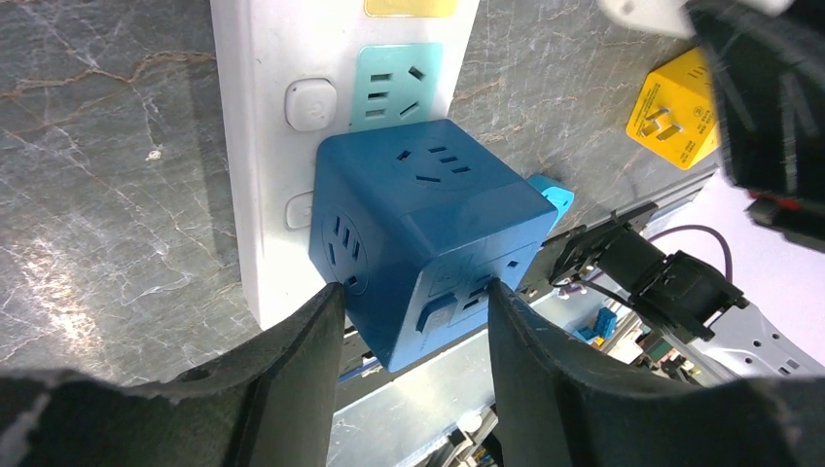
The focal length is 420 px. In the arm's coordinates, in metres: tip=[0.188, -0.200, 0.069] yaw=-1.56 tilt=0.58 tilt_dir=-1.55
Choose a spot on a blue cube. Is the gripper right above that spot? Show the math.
Blue cube: pixel (434, 221)
Where the gripper would land: (413, 287)
Gap right in the picture ≈ 0.003 m
Gap up in the picture ≈ 0.038 m
Picture right, in the arm's axes = (cos(yaw), sin(yaw)) = (cos(-1.56), sin(-1.56)) = (0.011, -1.000)
Picture up, in the arm's axes = (-sin(yaw), cos(yaw)) = (1.000, 0.011)
Move = gap right · picture right + gap up · picture up = 0.003 · (0.011, -1.000) + 0.038 · (1.000, 0.011) = (0.038, -0.003) m
New position = tip + move = (0.188, -0.200) + (0.038, -0.003) = (0.226, -0.203) m
Distance to move = √(0.038² + (-0.003)²) = 0.038 m
Lined up (within 0.02 m)? 0.038 ≥ 0.02, so no
